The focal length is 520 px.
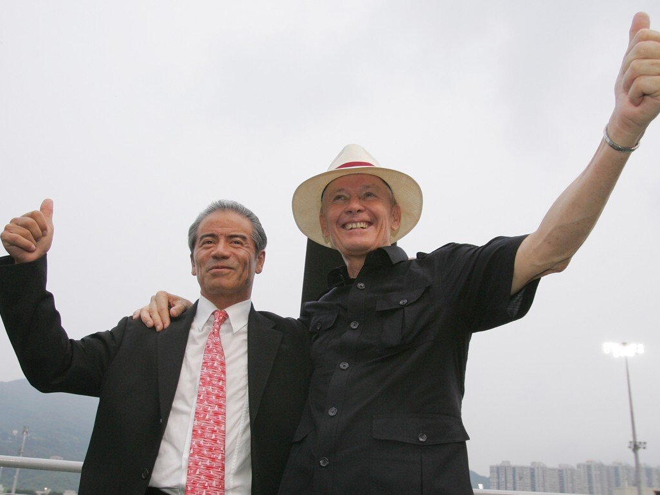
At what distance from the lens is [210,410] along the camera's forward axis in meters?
2.10

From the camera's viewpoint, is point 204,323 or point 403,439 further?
point 204,323

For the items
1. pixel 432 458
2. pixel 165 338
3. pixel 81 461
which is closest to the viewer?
pixel 432 458

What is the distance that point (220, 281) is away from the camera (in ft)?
8.05

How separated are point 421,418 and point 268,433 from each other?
0.71m

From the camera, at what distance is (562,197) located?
5.21 feet

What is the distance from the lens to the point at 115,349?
2.35 m

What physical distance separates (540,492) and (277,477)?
2.07 metres

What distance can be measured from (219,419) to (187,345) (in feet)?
1.40

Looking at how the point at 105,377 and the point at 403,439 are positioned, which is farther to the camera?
the point at 105,377

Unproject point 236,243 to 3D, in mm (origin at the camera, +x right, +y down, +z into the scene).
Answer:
(-465, -20, 2580)

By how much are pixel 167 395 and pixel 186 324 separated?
40 cm

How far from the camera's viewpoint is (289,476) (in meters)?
1.91

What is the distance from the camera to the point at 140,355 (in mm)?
2299

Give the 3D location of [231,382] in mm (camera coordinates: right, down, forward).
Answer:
(-431, 590, 2252)

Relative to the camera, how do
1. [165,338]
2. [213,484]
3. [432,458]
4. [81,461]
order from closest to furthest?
[432,458]
[213,484]
[165,338]
[81,461]

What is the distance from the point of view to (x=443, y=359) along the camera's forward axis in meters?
1.88

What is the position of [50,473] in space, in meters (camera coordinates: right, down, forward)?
(-1.92, 1.55, 3.56)

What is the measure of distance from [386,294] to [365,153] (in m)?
0.92

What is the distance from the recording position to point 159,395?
2148mm

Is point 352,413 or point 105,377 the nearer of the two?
point 352,413

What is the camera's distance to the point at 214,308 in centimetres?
254

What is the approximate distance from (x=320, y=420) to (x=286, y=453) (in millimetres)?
338
